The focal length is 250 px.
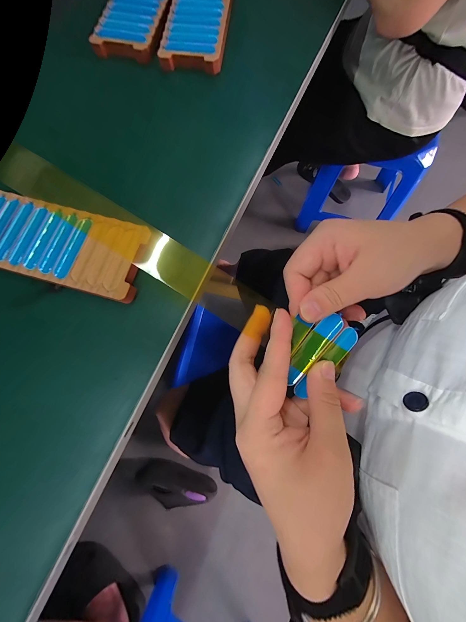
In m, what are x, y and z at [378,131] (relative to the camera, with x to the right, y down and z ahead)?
(0.320, -0.393, 0.490)

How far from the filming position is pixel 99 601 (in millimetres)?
721

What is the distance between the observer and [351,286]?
159 mm

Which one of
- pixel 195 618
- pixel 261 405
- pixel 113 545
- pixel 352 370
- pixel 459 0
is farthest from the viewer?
pixel 113 545

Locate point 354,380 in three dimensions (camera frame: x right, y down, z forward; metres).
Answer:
(0.126, 0.068, 0.253)

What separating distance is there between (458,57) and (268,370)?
0.640 meters

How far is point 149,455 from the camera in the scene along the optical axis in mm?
854

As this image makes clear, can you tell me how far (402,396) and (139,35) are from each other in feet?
1.559

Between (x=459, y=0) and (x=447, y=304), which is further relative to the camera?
(x=459, y=0)

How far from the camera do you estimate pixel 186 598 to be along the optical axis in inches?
29.13

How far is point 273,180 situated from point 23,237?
99.1cm

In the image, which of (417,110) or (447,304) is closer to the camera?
(447,304)

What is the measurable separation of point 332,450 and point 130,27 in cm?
48.8

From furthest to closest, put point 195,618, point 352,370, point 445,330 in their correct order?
1. point 195,618
2. point 352,370
3. point 445,330

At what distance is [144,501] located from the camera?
0.849 m

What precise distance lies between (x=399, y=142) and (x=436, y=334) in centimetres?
55.8

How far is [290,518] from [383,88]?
0.675m

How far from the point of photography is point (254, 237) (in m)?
0.966

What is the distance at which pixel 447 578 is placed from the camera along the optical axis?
12.9 centimetres

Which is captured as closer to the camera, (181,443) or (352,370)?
(352,370)

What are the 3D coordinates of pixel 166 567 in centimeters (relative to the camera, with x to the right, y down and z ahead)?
(-17.9, 72.3, 79.1)

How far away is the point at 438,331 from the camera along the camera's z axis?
17.1 centimetres

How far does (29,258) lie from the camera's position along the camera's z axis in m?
0.243
